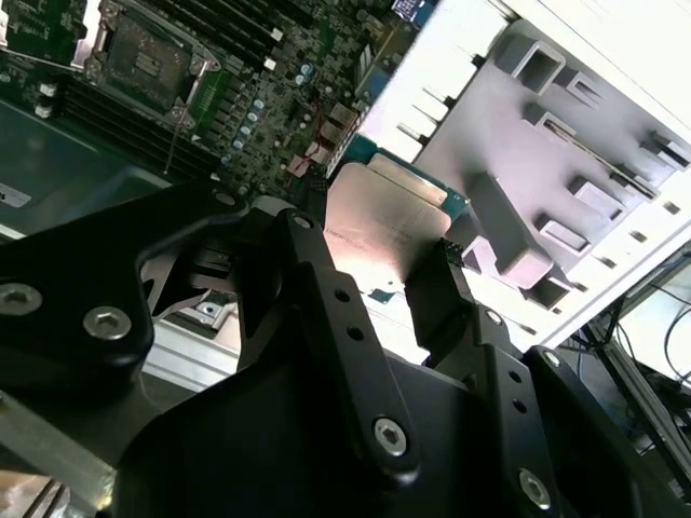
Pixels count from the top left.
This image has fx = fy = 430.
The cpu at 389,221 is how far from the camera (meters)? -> 0.142 m
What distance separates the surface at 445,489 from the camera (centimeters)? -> 6.6 cm
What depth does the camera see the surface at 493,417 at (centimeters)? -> 7.9 cm
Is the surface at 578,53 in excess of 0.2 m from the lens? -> yes
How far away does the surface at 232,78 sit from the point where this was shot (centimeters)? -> 34.7 cm
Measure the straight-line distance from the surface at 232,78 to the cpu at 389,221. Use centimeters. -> 26.6 cm
